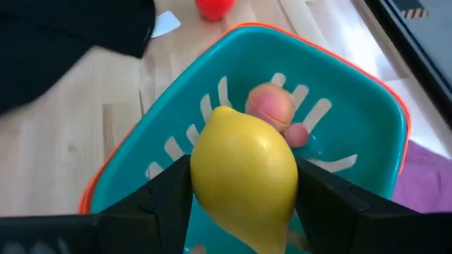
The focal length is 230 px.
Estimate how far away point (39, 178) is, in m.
0.233
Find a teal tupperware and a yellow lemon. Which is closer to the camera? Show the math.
Teal tupperware: pixel (367, 141), depth ≈ 19.4 cm
Yellow lemon: pixel (243, 185), depth ≈ 8.2 cm
Compare the depths: 8.2 < 19.4
Closer: yellow lemon
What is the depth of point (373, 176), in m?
0.162
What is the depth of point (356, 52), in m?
0.319
